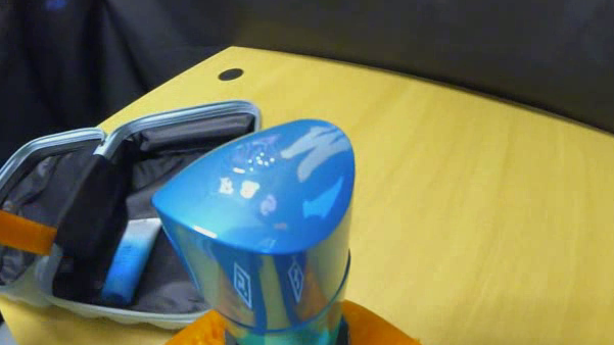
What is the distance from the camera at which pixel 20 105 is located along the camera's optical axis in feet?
2.29

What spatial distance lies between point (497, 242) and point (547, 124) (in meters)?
0.29

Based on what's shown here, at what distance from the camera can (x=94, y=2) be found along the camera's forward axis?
0.75 m

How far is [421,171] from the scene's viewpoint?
40.2cm

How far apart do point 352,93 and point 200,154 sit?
28.7 centimetres

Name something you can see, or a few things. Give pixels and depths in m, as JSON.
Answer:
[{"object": "tube", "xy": [131, 257], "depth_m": 0.315}, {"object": "blue-capped bottle", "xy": [266, 232], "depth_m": 0.057}, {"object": "suitcase", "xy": [123, 140], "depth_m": 0.420}]

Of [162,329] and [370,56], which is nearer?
[162,329]

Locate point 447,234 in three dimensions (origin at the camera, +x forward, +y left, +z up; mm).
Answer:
(329, -153, -76)

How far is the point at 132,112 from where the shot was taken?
61.1 cm

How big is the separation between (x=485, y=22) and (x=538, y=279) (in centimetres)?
42.6

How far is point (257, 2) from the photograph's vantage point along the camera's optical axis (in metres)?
0.62

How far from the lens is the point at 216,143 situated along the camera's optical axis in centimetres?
44.4

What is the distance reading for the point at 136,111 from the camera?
613 mm

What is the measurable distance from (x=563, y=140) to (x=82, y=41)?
1.24 meters

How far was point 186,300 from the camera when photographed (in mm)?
286

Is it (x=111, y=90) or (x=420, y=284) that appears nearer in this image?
(x=420, y=284)

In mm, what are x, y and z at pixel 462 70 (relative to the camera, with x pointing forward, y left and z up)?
(511, -276, 199)
